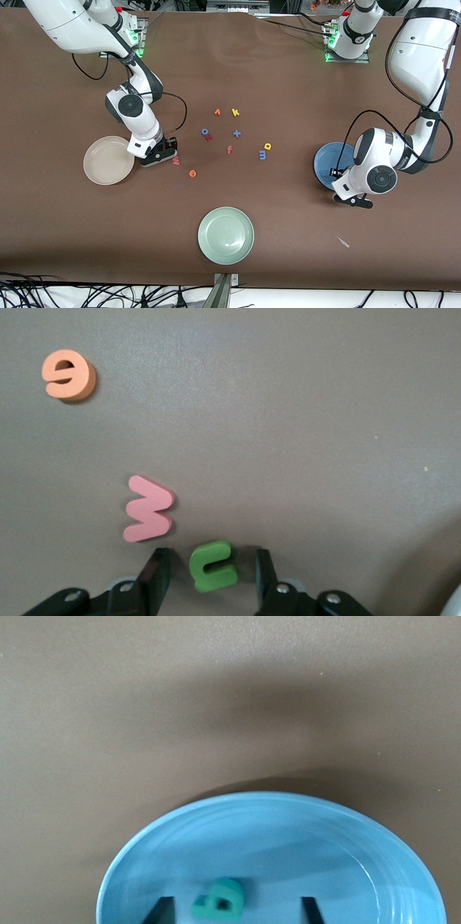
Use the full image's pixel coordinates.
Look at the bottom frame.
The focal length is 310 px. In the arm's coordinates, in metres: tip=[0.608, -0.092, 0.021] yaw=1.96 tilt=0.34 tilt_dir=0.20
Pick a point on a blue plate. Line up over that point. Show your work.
Blue plate: at (382, 870)
Going straight down, the gripper lands at: (241, 887)
Gap right in the image ≈ 0.078 m
Gap up in the image ≈ 0.014 m
Image right, in the arm's axes = (cos(yaw), sin(yaw)) = (cos(1.96), sin(1.96)) = (-0.379, 0.925)
Image up, in the arm's axes = (-sin(yaw), cos(yaw)) = (-0.925, -0.379)
Move = gap right * image right + gap up * image up = 0.078 * (-0.379, 0.925) + 0.014 * (-0.925, -0.379) = (-0.043, 0.067) m
Target = tip + move = (0.608, -0.092) + (-0.043, 0.067) = (0.565, -0.025) m
Distance to move = sqrt((-0.043)^2 + 0.067^2) = 0.080 m
Lined up to begin with (within 0.02 m)? 0.080 >= 0.02, so no
